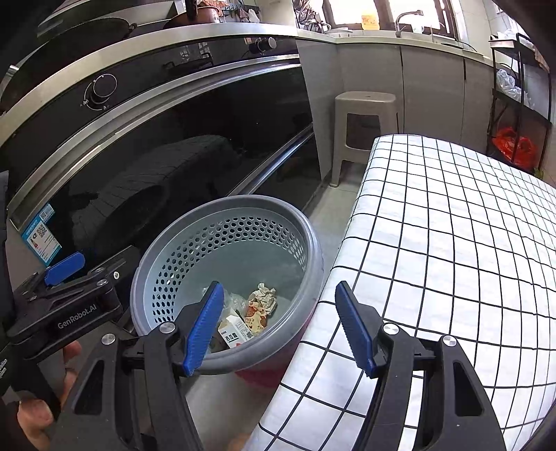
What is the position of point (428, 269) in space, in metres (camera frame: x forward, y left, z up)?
(0.197, -0.169, -0.037)

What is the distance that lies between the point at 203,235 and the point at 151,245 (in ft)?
0.319

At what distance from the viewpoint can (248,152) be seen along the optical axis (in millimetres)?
510

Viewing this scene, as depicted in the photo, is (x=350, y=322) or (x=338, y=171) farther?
(x=338, y=171)

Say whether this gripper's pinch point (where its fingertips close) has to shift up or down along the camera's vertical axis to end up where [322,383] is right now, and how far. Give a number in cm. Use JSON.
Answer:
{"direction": "down", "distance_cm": 8.9}

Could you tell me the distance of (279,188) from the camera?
67.7cm

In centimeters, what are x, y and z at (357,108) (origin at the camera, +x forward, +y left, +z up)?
(74.8, -33.3, 55.0)

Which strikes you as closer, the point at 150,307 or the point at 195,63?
the point at 150,307

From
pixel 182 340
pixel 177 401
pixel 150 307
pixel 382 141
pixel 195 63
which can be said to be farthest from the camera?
pixel 382 141

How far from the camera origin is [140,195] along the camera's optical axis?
1.011ft

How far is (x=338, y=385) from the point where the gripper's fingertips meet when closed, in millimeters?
104

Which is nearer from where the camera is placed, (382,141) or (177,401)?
(177,401)

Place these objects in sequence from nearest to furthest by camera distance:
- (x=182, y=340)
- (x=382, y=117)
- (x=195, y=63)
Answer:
(x=182, y=340) < (x=195, y=63) < (x=382, y=117)

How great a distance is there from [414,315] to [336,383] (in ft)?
0.323

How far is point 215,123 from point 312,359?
45.1cm

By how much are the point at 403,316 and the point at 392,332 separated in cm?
13.4

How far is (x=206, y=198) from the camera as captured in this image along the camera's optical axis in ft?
1.449

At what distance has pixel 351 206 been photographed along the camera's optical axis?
937 mm

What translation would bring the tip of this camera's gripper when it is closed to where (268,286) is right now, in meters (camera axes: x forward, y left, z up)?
(0.334, 0.025, -0.074)

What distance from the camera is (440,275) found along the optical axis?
0.611 ft

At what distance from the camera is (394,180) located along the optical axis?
32.0cm

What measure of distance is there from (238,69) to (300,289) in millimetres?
502

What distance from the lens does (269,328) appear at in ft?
0.573

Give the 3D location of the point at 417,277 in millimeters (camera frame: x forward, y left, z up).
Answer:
(195, -152, -45)

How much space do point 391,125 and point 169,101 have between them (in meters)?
0.843

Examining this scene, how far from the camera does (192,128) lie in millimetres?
354

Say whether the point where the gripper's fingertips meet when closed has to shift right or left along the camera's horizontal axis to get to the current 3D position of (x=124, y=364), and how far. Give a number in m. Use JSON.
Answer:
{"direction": "left", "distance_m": 0.062}
